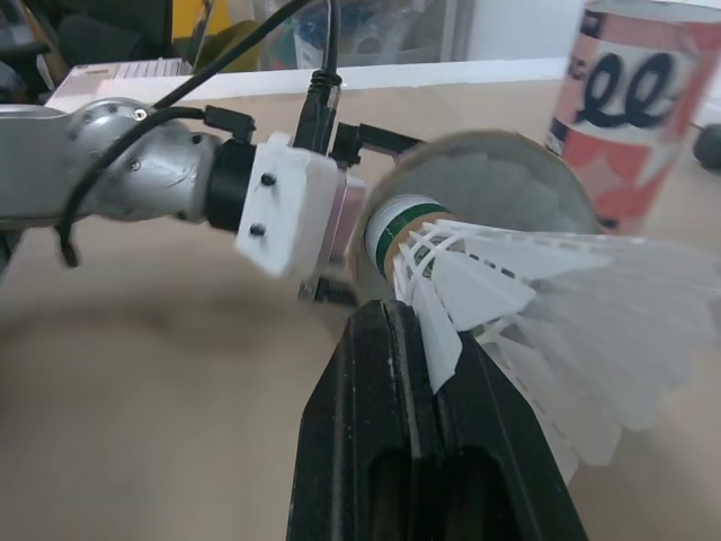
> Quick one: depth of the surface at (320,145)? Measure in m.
0.186
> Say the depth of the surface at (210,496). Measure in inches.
7.2
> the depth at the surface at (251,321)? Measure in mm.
258
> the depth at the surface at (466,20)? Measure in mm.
1199
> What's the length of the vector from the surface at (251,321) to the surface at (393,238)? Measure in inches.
5.8
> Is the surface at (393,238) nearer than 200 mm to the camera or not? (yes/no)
Yes.
